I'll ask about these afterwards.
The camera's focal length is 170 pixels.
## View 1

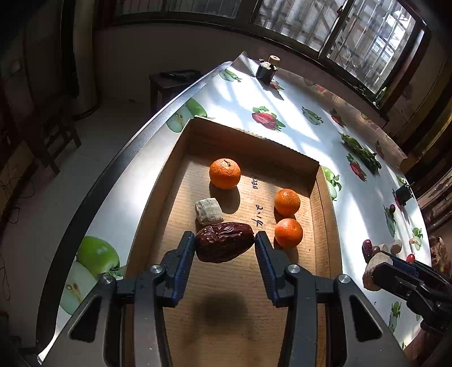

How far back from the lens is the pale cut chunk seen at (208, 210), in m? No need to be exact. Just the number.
0.16
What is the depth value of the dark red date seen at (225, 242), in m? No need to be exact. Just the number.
0.11
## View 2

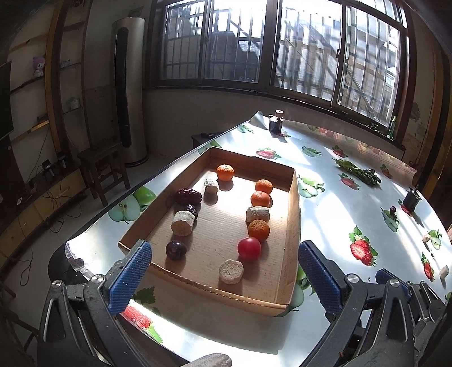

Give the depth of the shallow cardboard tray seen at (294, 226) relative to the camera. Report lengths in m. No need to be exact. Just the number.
0.24
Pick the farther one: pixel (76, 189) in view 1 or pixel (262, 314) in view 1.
pixel (76, 189) in view 1
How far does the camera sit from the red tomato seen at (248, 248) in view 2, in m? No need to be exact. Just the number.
0.20
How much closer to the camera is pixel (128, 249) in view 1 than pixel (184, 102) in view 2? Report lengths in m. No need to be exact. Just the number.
1.39
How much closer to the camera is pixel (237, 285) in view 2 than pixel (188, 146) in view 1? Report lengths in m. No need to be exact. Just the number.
0.04
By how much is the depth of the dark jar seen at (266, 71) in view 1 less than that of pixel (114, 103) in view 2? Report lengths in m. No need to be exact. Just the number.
0.94
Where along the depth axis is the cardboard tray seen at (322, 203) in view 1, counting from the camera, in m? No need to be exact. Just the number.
0.21
